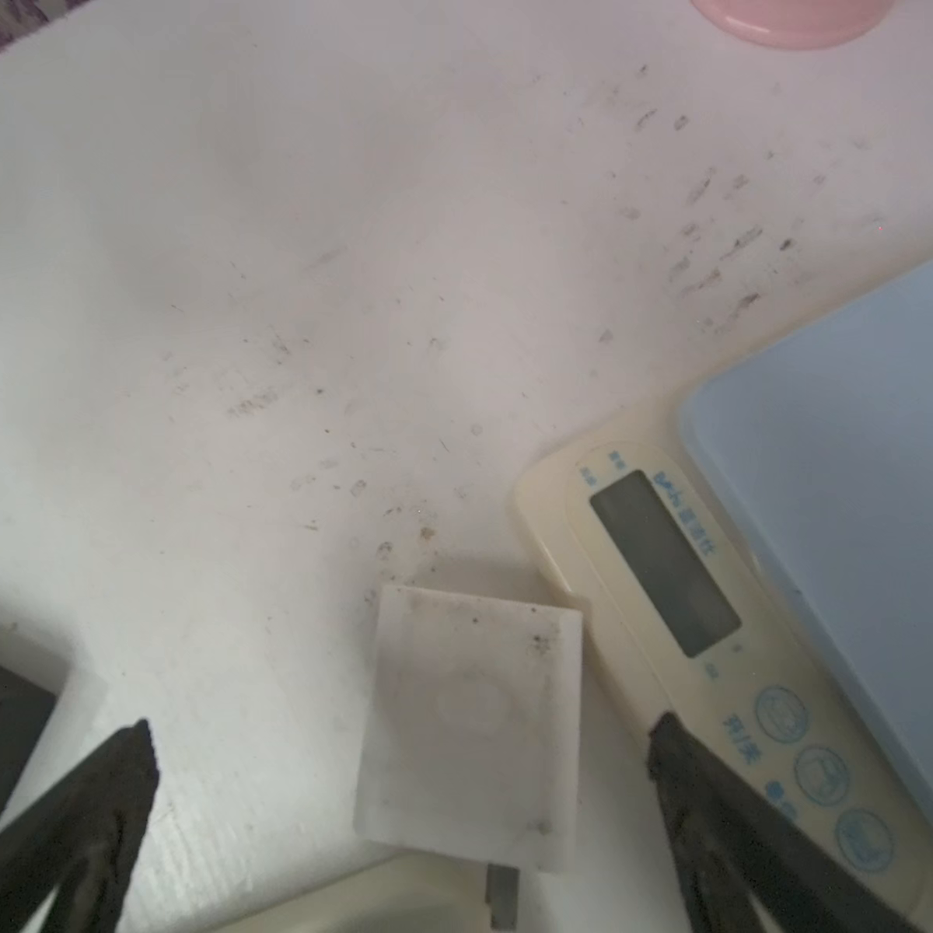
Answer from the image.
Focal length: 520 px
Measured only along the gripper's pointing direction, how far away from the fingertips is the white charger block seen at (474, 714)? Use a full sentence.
Looking down the gripper's axis, the fingertips are behind the white charger block seen at (474, 714) by 3.0 centimetres.

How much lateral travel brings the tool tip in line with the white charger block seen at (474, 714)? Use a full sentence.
Measured left/right from the fingertips, the white charger block seen at (474, 714) sits 2.0 centimetres to the right.

